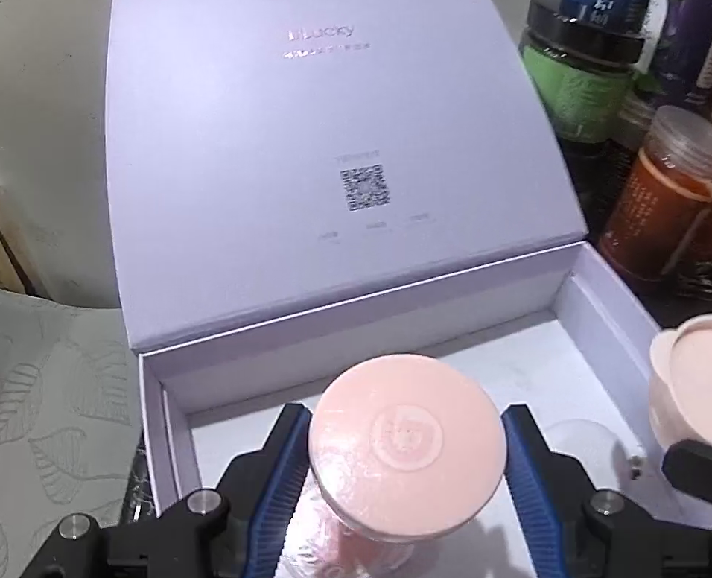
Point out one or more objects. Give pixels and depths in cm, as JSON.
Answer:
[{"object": "pink round lid", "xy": [407, 458], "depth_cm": 10.5}, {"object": "open lavender box", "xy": [254, 384], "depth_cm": 21.3}]

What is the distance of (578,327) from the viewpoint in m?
0.24

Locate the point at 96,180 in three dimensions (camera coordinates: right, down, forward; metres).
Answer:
(-0.322, -0.131, 0.487)

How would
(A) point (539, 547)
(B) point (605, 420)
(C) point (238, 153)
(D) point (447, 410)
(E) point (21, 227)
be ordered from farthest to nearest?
1. (E) point (21, 227)
2. (B) point (605, 420)
3. (C) point (238, 153)
4. (D) point (447, 410)
5. (A) point (539, 547)

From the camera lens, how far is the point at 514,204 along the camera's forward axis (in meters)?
0.21

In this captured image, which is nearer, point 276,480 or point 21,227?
point 276,480

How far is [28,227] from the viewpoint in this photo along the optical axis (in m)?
0.56

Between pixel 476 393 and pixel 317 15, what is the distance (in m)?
0.20

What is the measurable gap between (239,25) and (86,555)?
0.23 metres

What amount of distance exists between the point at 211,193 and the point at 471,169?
0.12 meters

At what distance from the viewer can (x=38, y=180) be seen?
49.5 cm

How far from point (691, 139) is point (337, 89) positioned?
0.646 ft

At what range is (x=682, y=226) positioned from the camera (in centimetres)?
22.5

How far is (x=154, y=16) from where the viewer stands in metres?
0.20

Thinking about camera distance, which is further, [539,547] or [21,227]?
[21,227]

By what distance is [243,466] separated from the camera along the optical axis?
0.09m

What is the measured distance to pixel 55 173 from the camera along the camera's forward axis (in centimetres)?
48.5

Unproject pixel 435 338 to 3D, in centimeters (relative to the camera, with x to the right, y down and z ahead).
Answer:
(4.1, 2.6, 23.7)
